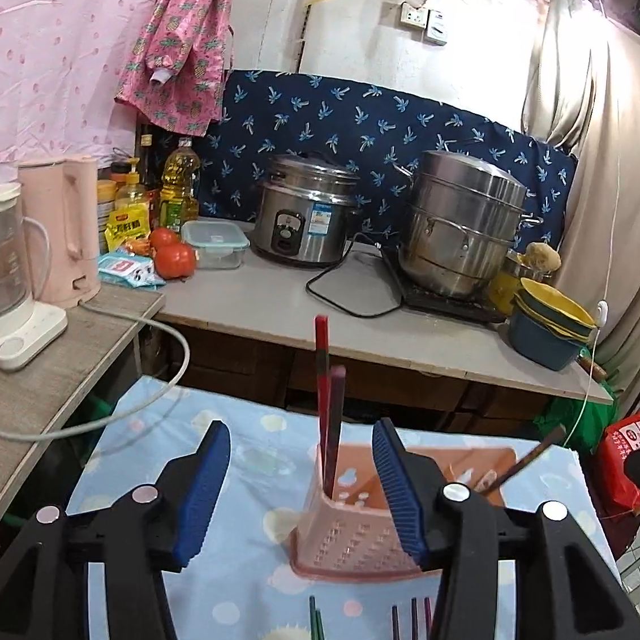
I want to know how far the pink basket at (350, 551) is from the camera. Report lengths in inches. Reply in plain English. From the lens, the pink basket at (350, 551) is about 9.7 inches away.
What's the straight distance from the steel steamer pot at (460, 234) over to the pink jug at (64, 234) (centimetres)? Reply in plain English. The direct distance between the steel steamer pot at (460, 234) and the pink jug at (64, 234) works out to 74.2 centimetres.
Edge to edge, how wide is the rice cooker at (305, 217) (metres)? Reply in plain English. The breadth of the rice cooker at (305, 217) is about 0.233 metres.
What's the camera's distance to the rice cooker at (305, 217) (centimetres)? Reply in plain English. The rice cooker at (305, 217) lies at roughly 77.4 centimetres from the camera.
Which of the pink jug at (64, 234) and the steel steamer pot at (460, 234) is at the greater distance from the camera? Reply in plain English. Measured from the camera, the farther of the pink jug at (64, 234) and the steel steamer pot at (460, 234) is the steel steamer pot.
